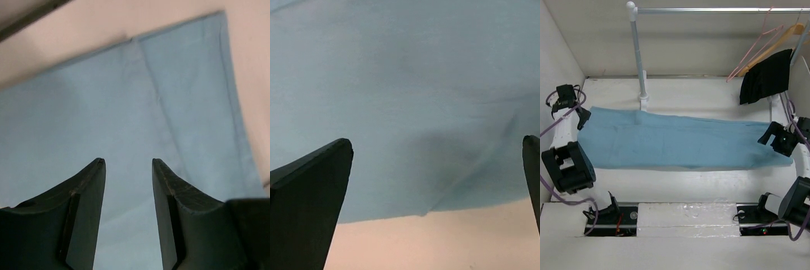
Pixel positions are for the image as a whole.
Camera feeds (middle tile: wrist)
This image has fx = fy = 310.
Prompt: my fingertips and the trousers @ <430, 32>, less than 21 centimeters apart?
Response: Yes.

